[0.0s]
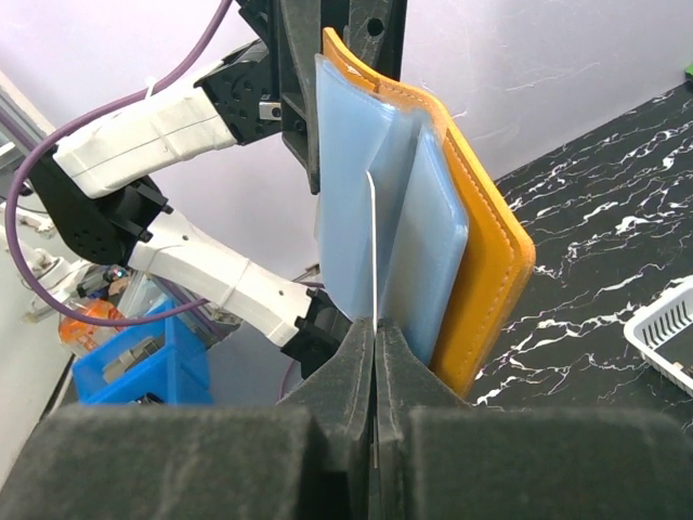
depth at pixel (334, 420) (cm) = 7.2
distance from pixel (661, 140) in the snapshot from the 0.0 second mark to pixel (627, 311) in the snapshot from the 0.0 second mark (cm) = 35.3
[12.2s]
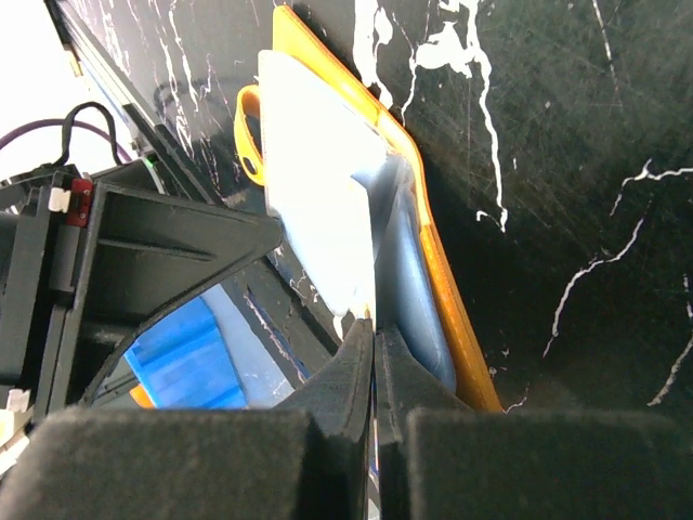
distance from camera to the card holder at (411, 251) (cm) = 13.2
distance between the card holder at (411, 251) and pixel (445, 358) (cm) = 3.1
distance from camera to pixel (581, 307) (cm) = 11.2
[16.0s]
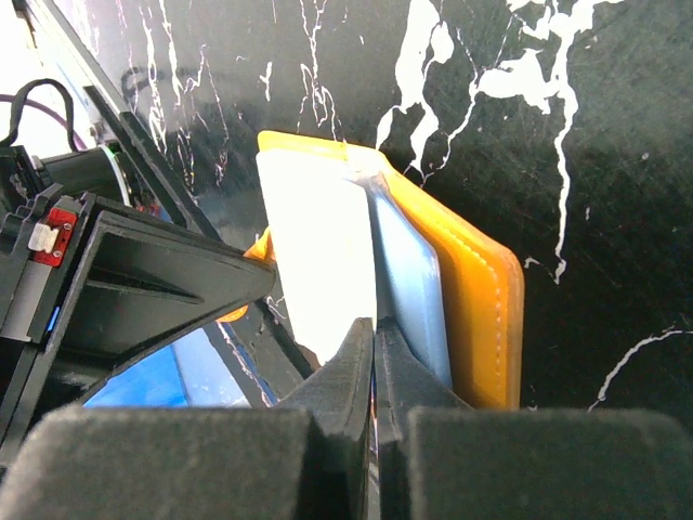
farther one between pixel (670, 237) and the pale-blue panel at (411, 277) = pale-blue panel at (411, 277)
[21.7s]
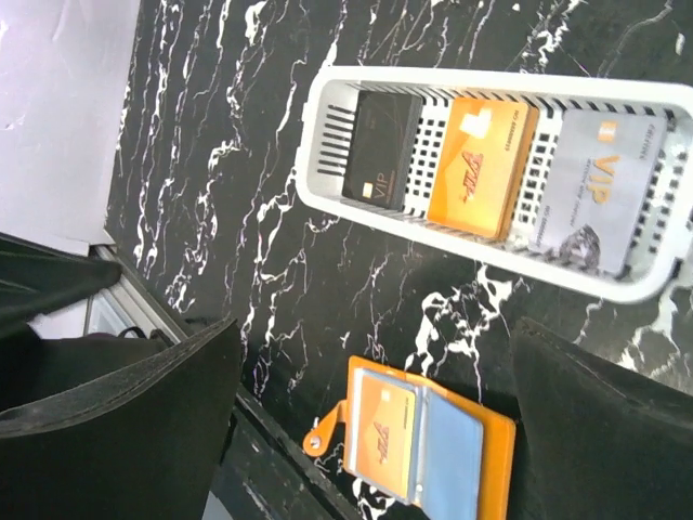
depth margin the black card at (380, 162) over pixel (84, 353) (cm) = 6.9
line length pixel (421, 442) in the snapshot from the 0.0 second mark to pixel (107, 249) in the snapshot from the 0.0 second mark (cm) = 52.0
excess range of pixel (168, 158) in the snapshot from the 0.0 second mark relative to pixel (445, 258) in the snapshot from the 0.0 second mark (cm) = 30.2
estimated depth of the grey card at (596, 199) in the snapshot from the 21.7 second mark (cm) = 25.5
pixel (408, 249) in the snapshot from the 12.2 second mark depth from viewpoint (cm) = 13.3
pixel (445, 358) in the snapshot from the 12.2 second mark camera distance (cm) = 12.8
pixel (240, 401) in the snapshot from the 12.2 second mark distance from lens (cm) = 74.1
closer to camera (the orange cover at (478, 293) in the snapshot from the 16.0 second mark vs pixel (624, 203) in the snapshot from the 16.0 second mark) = pixel (624, 203) in the snapshot from the 16.0 second mark
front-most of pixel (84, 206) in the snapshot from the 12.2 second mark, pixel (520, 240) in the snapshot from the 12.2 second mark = pixel (520, 240) in the snapshot from the 12.2 second mark
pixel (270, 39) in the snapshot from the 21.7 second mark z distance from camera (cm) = 46.7
